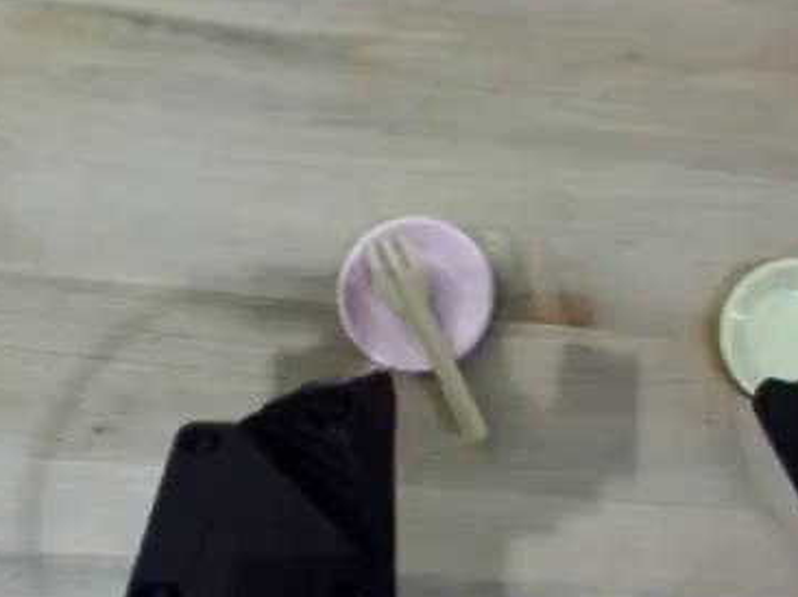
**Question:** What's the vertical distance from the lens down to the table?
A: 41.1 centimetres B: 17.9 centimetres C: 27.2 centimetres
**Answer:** A

